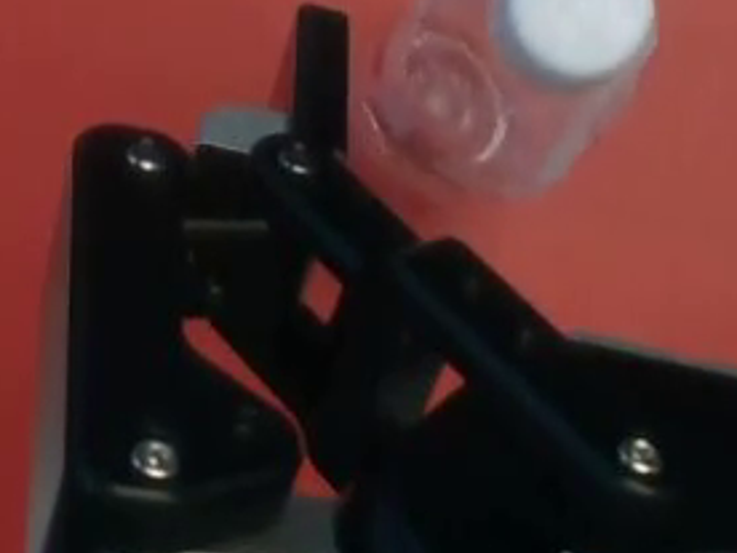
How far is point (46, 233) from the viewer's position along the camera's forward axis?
552 millimetres

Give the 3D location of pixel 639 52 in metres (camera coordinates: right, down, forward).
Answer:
(0.057, -0.047, 0.342)

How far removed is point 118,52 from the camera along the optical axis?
554 mm

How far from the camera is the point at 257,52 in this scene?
0.56 metres

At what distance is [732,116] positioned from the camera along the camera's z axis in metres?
0.57

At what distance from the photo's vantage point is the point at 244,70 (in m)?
0.56

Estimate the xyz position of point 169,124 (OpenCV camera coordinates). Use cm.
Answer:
(-6.8, -5.2, 55.7)

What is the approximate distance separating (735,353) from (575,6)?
270mm

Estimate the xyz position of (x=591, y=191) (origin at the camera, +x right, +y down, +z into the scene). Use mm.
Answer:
(78, -30, 569)

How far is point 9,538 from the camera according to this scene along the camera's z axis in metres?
0.55

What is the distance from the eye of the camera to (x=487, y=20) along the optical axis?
1.139ft

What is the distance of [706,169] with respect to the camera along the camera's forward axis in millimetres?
572

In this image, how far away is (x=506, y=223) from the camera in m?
0.57

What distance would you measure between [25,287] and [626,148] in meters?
0.21
